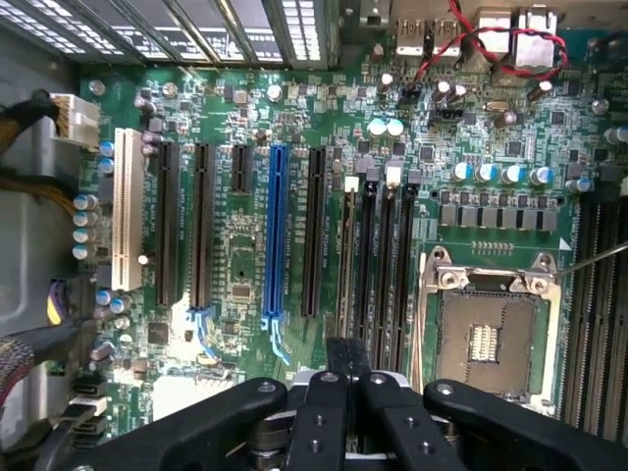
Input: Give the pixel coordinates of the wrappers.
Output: Not in this picture
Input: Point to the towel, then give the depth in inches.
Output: Not in frame
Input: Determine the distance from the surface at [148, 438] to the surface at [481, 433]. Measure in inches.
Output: 3.1 inches
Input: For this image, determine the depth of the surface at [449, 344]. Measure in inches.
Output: 8.2 inches
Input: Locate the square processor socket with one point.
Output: [488, 339]
